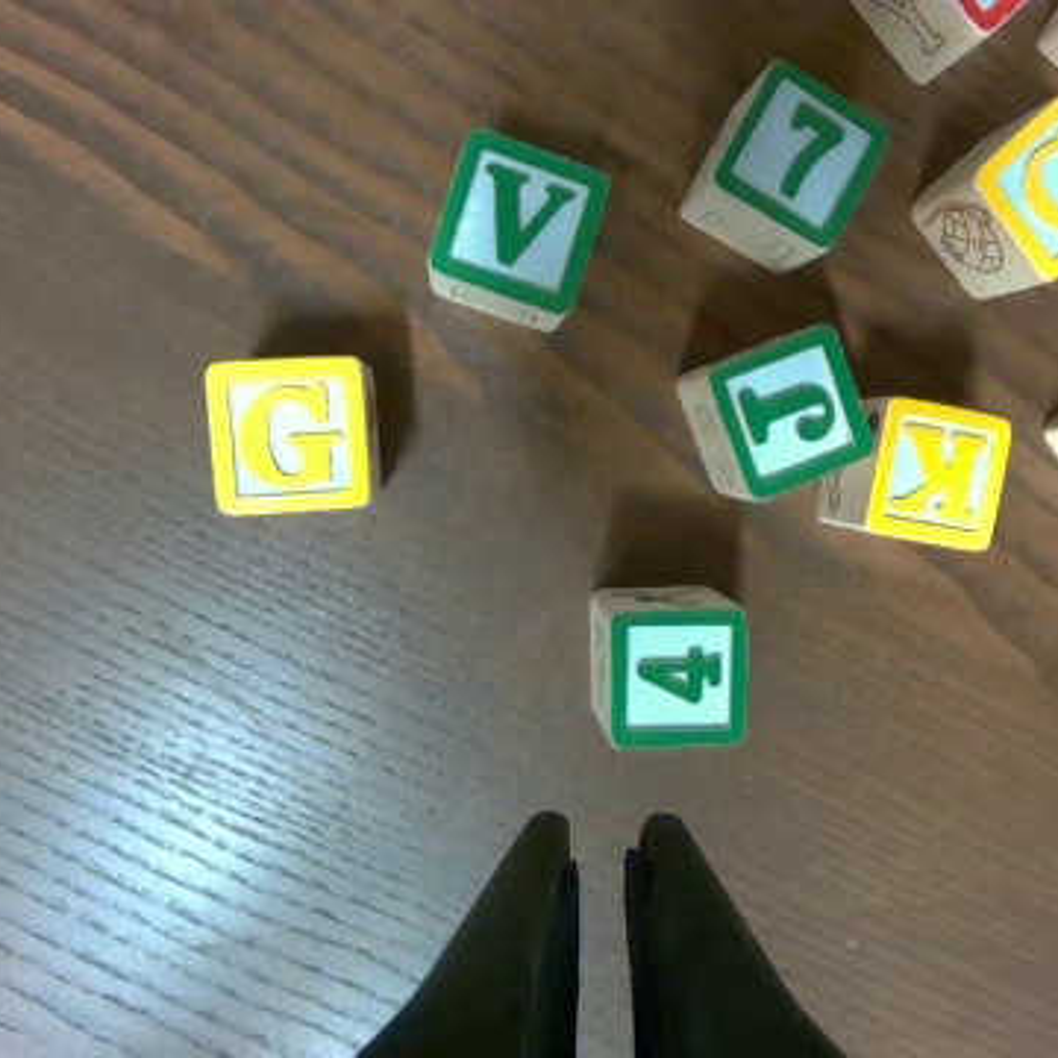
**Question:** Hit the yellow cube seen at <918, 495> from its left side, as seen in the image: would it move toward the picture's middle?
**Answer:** No.

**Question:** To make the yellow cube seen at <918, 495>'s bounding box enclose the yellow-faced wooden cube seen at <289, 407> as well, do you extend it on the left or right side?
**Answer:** Left.

